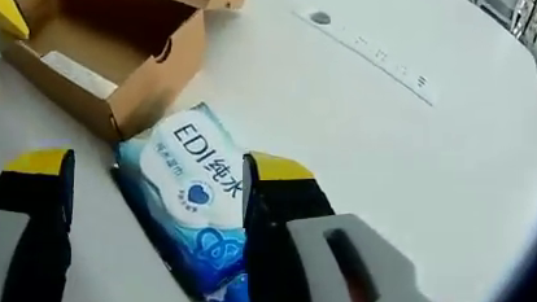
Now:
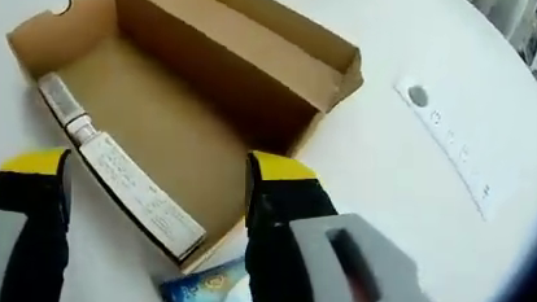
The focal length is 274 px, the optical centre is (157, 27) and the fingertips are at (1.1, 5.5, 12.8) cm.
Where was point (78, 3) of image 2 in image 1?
out of view
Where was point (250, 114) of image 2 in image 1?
[157, 34]
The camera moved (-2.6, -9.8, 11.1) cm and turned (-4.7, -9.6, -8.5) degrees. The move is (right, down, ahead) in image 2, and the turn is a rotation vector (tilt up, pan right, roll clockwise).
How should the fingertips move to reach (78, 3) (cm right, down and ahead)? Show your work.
Match in image 1: out of view, so can't triangulate
Depth by eye ≈ 32.7 cm
Right of the camera ≈ -9.7 cm
Down from the camera ≈ -2.9 cm
From the fingertips = (right, down, depth) - fingertips = (-9.7, -2.9, 32.7) - (1.1, 5.5, 12.8) = (-10.8, -8.4, 19.9) cm
Between the fingers? no
